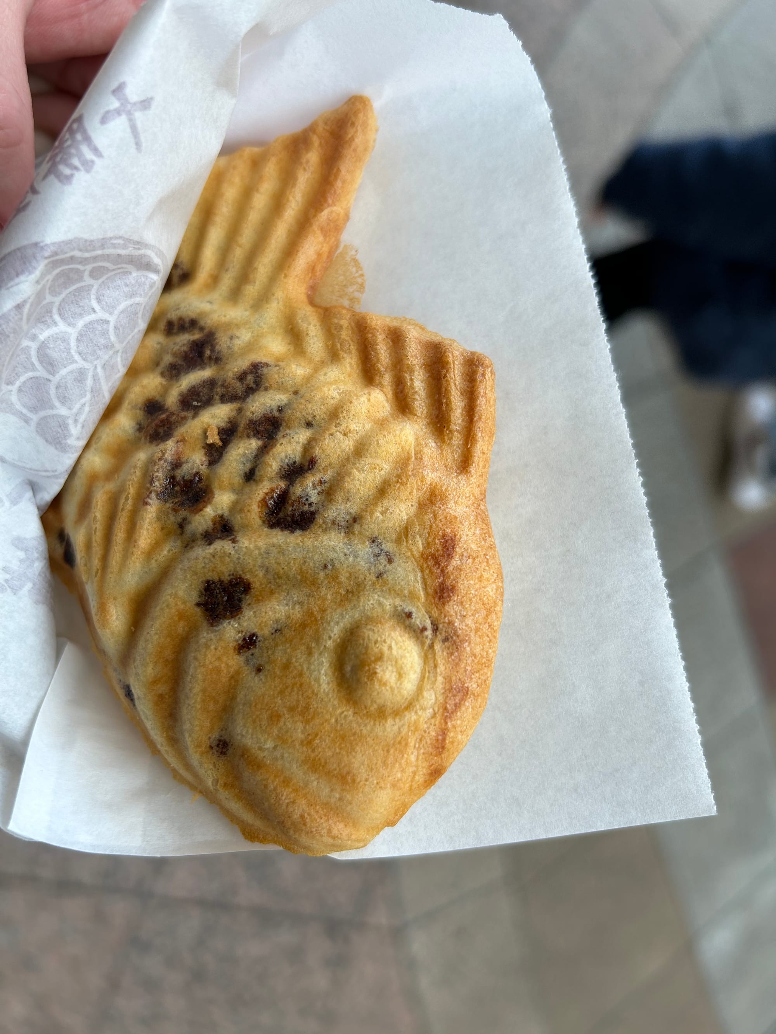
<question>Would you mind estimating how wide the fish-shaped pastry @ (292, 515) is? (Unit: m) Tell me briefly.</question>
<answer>Something like 0.085 m.</answer>
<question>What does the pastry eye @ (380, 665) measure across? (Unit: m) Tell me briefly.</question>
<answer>About 0.016 m across.</answer>
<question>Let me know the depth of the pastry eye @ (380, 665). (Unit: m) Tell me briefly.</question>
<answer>It's about 0.188 m away.</answer>
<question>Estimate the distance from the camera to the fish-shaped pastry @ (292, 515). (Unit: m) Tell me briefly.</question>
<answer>Estimated at 0.202 m.</answer>
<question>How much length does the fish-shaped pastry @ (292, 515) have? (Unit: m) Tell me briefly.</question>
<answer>It's 0.137 m long.</answer>
